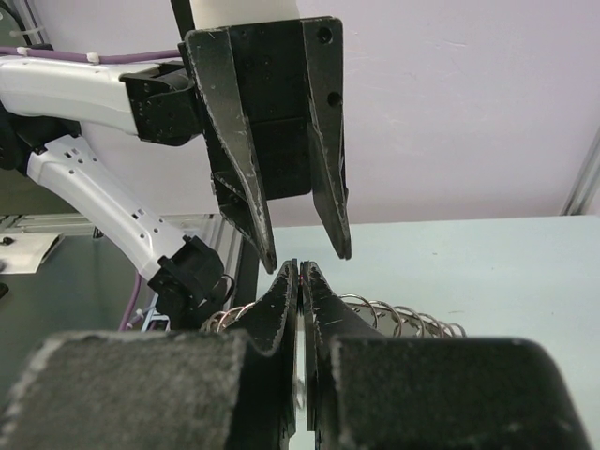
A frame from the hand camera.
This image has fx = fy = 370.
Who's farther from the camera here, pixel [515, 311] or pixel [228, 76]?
Pixel [515, 311], it's more distant.
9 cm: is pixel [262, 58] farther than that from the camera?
Yes.
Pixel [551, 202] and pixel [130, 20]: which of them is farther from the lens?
Pixel [551, 202] is deeper.
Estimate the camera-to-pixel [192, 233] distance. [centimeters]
74.8 cm, roughly.
